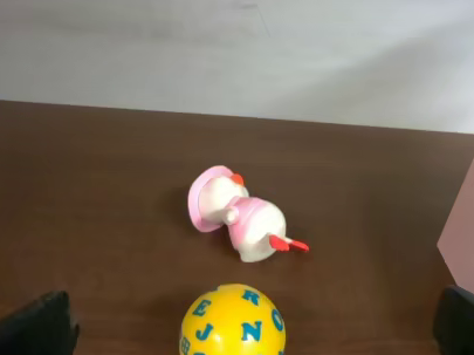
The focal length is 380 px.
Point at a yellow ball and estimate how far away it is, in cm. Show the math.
Location: (232, 335)
Endpoints: (180, 334), (284, 334)
Size in pixels = 284 - 180 = 104 px
Real size: about 6.5 cm
Distance from the camera = focal length * real size / size in pixels = 380 * 6.5 / 104 = 23.8 cm
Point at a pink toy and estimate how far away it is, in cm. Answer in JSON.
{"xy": [222, 204], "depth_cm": 35.0}
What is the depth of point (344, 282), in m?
0.332
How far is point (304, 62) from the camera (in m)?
0.576
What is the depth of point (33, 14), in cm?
54.6
